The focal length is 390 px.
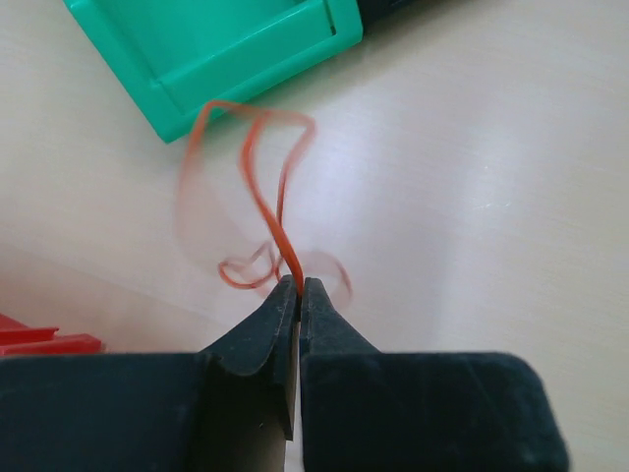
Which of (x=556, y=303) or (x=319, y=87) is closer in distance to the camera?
(x=556, y=303)

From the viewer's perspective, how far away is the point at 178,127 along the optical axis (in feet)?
0.628

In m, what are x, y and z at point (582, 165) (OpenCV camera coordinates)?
(0.153, -0.044, 0.219)

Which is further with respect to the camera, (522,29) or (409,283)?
(522,29)

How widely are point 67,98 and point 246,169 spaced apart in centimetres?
12.0

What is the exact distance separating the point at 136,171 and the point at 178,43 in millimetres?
83

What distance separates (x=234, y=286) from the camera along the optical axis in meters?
0.208

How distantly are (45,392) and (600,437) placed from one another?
246 millimetres

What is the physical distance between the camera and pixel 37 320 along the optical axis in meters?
0.206

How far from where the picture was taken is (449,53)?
0.765 feet

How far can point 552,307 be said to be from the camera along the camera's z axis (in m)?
0.205

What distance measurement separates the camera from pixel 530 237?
0.212 m

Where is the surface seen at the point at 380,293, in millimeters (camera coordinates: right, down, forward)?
(34, 28, 207)

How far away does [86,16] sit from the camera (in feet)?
0.508

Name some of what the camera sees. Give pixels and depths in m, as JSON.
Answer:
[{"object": "green bin", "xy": [225, 54], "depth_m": 0.185}]

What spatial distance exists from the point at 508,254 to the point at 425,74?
0.117m

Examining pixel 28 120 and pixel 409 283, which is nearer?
pixel 409 283

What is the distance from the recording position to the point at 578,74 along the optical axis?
0.754 feet
